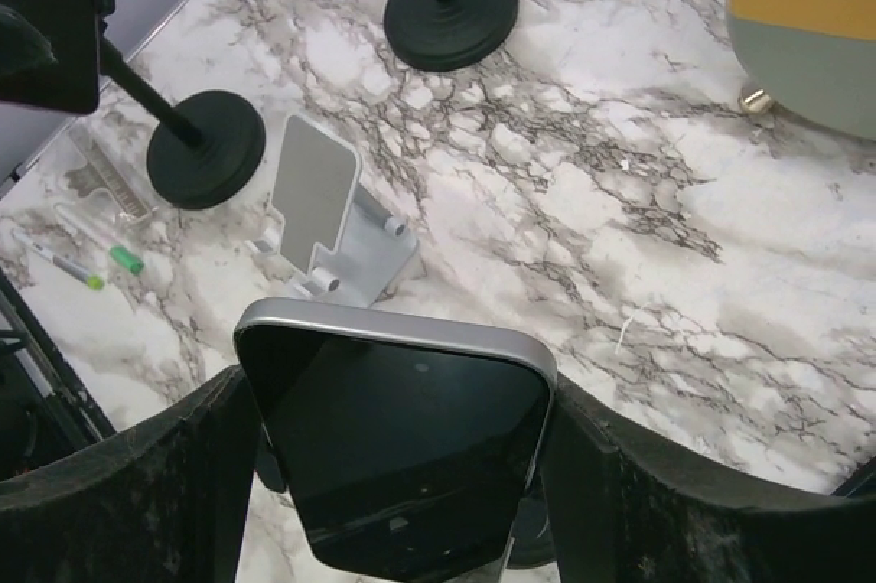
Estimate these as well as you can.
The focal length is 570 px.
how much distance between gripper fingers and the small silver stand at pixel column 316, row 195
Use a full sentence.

The straight-line distance between the gripper tips and the small silver stand at pixel column 316, row 195 is 8.4 inches.

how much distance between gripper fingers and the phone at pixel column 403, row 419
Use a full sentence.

The straight-line distance between the gripper tips and the phone at pixel column 403, row 419 is 0.9 inches.

